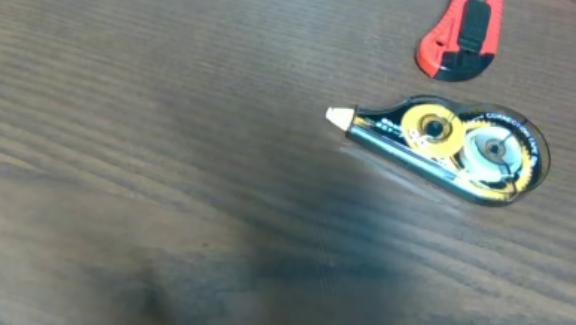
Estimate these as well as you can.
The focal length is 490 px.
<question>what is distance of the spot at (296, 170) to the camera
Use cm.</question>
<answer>approximately 25.1 centimeters</answer>
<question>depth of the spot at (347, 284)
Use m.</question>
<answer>approximately 0.223 meters</answer>
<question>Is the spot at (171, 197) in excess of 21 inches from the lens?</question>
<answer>no</answer>
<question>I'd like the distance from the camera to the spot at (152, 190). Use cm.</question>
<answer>approximately 23.6 centimeters</answer>
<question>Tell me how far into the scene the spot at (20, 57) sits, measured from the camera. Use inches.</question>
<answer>approximately 10.7 inches</answer>
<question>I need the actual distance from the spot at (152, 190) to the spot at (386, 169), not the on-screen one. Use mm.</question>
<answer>approximately 120 millimeters</answer>
